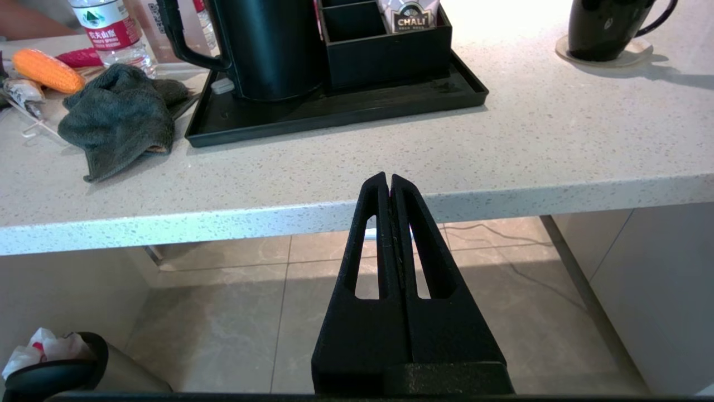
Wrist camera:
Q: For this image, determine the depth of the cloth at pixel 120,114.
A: ~0.444 metres.
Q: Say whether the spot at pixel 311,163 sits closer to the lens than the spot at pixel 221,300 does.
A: Yes.
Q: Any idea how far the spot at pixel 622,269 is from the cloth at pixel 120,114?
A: ~1.158 metres.
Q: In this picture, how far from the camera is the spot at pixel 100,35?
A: ~0.499 metres.
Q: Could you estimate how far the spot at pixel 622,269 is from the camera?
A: ~0.947 metres.
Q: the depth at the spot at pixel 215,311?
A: ~1.257 metres.
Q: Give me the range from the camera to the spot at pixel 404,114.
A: ~0.430 metres.
